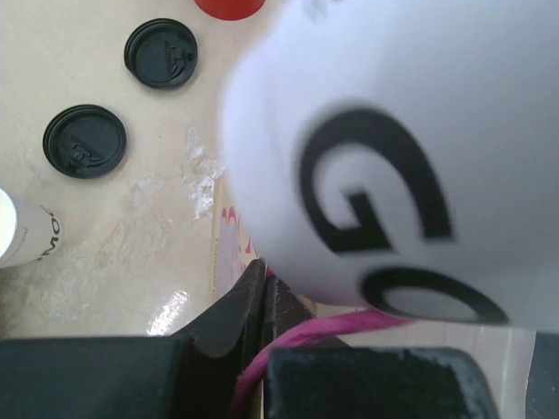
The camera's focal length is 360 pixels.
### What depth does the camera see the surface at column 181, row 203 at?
~0.434 metres

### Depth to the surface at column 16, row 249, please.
~0.327 metres

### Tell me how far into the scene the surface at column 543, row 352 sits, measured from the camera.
~0.434 metres

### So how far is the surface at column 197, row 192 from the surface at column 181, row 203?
~0.024 metres

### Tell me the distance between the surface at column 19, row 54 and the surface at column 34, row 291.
~0.292 metres

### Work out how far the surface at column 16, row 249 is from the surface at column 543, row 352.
~0.601 metres

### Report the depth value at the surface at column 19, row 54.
~0.444 metres

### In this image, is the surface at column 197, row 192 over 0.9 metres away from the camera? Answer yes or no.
no

